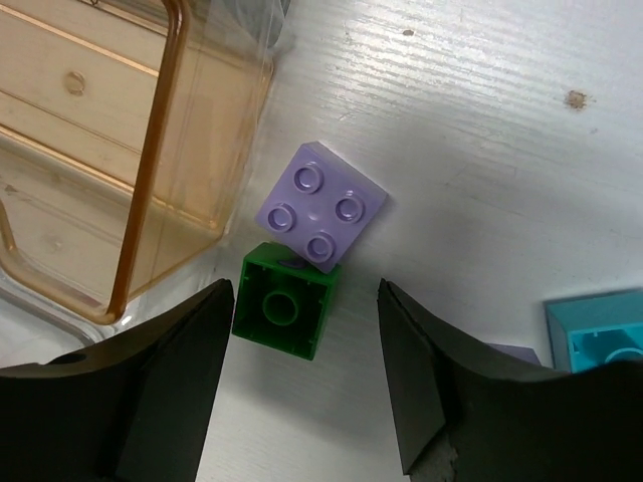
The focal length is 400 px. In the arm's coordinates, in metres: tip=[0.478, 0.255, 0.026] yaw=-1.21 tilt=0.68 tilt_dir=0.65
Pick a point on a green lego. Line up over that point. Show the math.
Green lego: at (284, 296)
Where the gripper would land: (305, 290)
Gap right in the picture ≈ -0.005 m
Gap up in the picture ≈ 0.001 m
Picture right, in the arm's axes = (cos(yaw), sin(yaw)) = (cos(-1.21), sin(-1.21)) = (0.353, -0.936)
Picture up, in the arm's axes = (-sin(yaw), cos(yaw)) = (0.936, 0.353)
Move = gap right × picture right + gap up × picture up = -0.005 × (0.353, -0.936) + 0.001 × (0.936, 0.353) = (-0.001, 0.005) m
New position = tip + move = (0.478, 0.255) + (-0.001, 0.005) = (0.477, 0.260) m
Distance to move = √((-0.001)² + 0.005²) = 0.005 m
Already lined up (within 0.02 m)? 0.005 < 0.02, so yes
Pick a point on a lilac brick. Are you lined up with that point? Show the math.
Lilac brick: at (323, 201)
Where the gripper would land: (305, 290)
Gap right in the picture ≈ 0.009 m
Gap up in the picture ≈ 0.036 m
Picture right, in the arm's axes = (cos(yaw), sin(yaw)) = (cos(-1.21), sin(-1.21)) = (0.353, -0.936)
Picture up, in the arm's axes = (-sin(yaw), cos(yaw)) = (0.936, 0.353)
Move = gap right × picture right + gap up × picture up = 0.009 × (0.353, -0.936) + 0.036 × (0.936, 0.353) = (0.037, 0.004) m
New position = tip + move = (0.478, 0.255) + (0.037, 0.004) = (0.515, 0.259) m
Distance to move = √(0.037² + 0.004²) = 0.037 m
Lined up (within 0.02 m)? 0.037 ≥ 0.02, so no
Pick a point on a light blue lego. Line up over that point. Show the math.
Light blue lego: at (597, 330)
Where the gripper would land: (305, 290)
Gap right in the picture ≈ 0.093 m
Gap up in the picture ≈ 0.001 m
Picture right, in the arm's axes = (cos(yaw), sin(yaw)) = (cos(-1.21), sin(-1.21)) = (0.353, -0.936)
Picture up, in the arm's axes = (-sin(yaw), cos(yaw)) = (0.936, 0.353)
Move = gap right × picture right + gap up × picture up = 0.093 × (0.353, -0.936) + 0.001 × (0.936, 0.353) = (0.034, -0.087) m
New position = tip + move = (0.478, 0.255) + (0.034, -0.087) = (0.512, 0.168) m
Distance to move = √(0.034² + (-0.087)²) = 0.093 m
Already lined up (within 0.02 m)? 0.093 ≥ 0.02, so no
